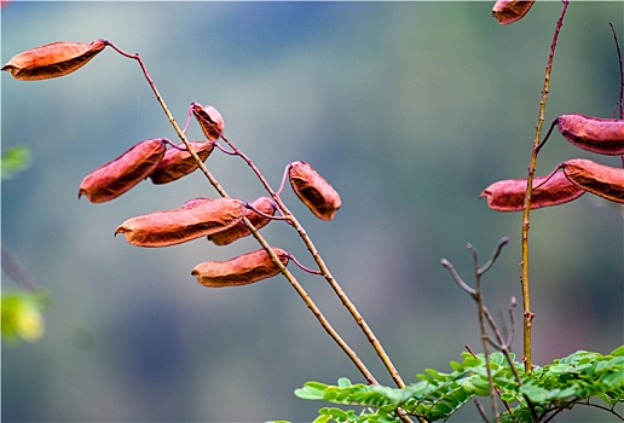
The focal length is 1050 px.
Seen from the camera, the thin plant stem at (254, 231) lies at a depth of 62.6 centimetres.
From the viewpoint of this photo, the spot at pixel (179, 168) is 66.3 centimetres away.
Measured from the camera, the flat seed pod at (183, 222) is 60.7 centimetres away.
The estimated depth of the spot at pixel (195, 222) from the camera is 60.7 centimetres.
Measured from the camera, the farther of the spot at pixel (30, 323) and the spot at pixel (108, 175) is the spot at pixel (108, 175).
